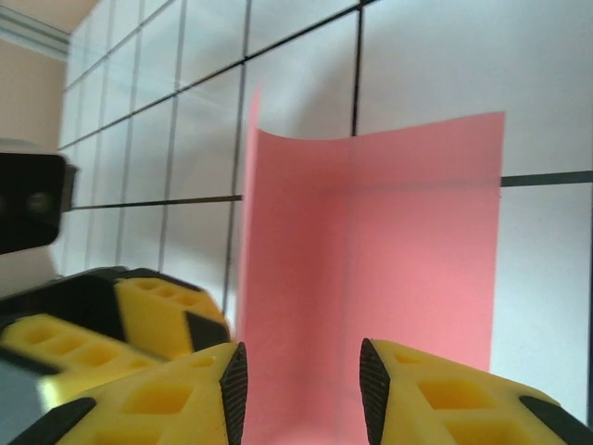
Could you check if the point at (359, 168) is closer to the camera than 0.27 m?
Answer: yes
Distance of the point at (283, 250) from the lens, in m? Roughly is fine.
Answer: 0.22 m
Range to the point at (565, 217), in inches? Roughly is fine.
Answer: 5 in
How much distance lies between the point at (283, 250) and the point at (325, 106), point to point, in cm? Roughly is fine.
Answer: 9 cm
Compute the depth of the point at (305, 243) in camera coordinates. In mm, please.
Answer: 206 mm
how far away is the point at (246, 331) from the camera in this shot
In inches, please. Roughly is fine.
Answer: 9 in
